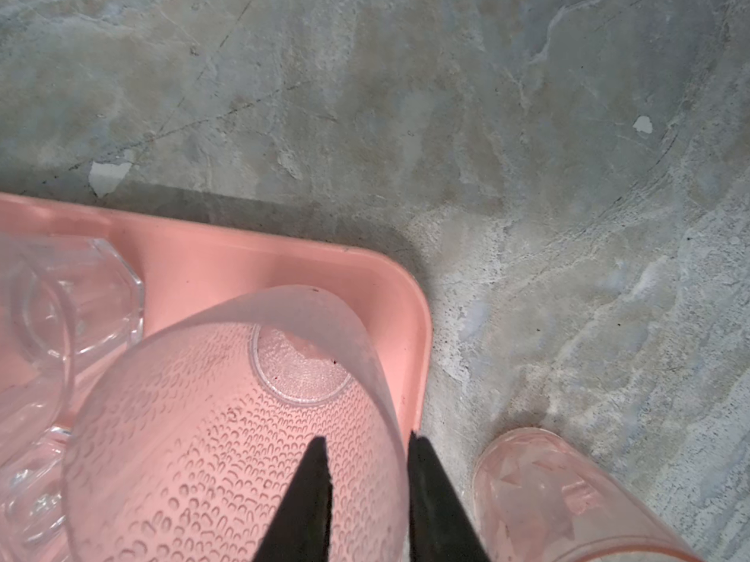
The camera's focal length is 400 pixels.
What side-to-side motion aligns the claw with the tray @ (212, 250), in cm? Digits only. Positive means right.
-7
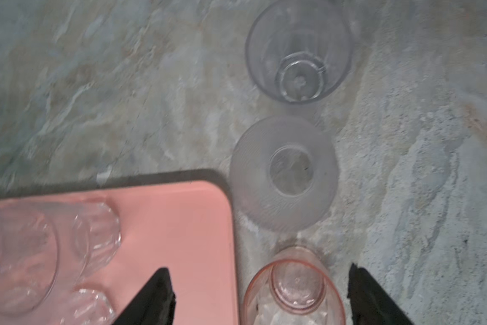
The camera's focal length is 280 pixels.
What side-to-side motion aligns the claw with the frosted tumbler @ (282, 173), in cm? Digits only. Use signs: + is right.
+3
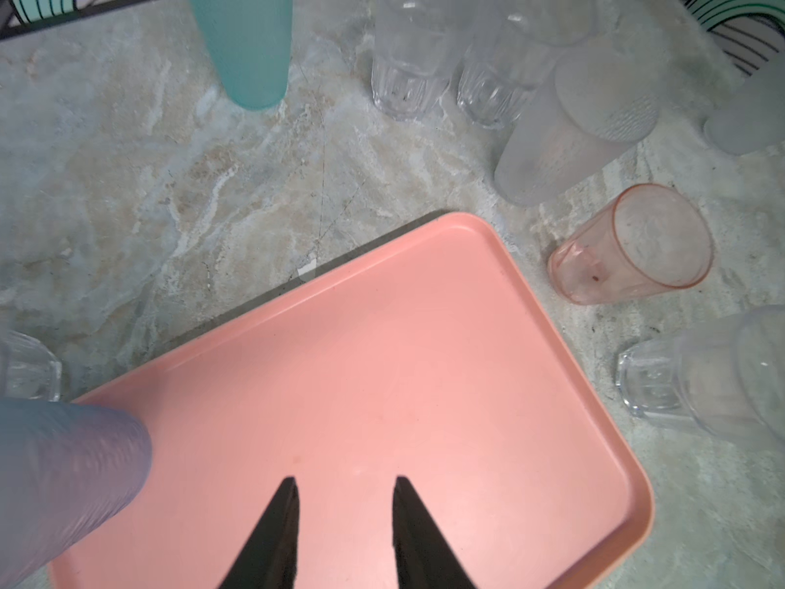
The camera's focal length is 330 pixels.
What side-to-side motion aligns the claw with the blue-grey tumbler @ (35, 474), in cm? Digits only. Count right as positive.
-12
